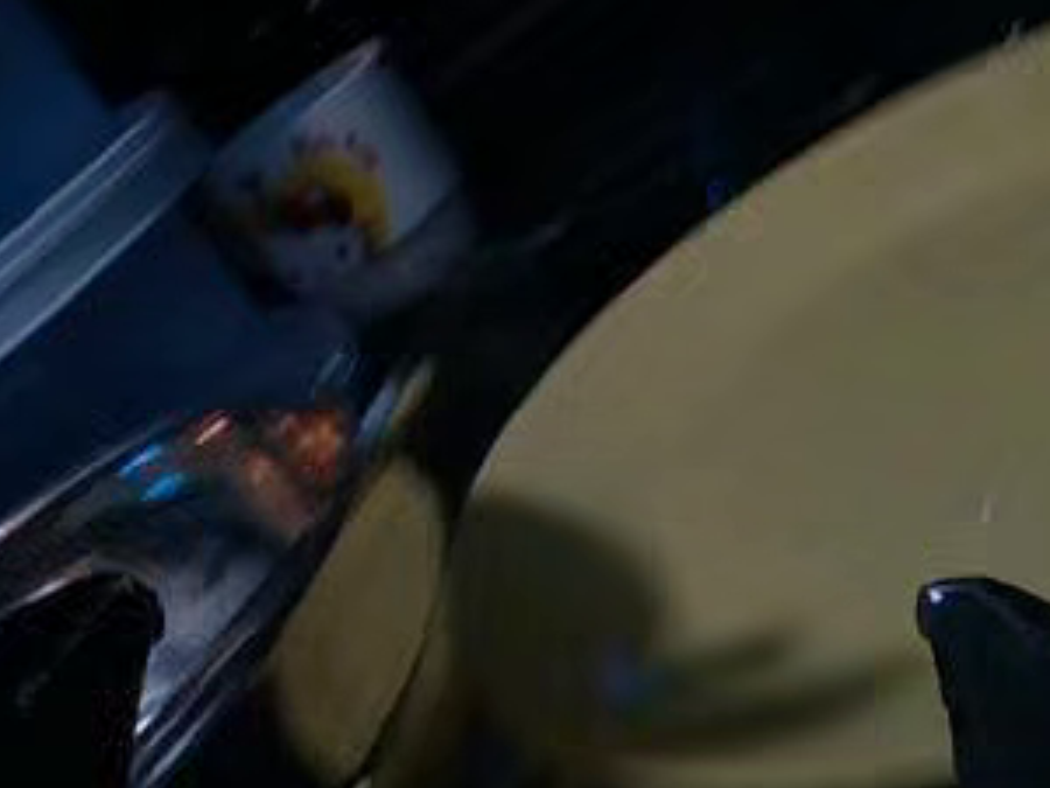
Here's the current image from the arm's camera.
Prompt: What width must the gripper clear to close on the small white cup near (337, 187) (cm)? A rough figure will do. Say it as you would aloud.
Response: eight centimetres

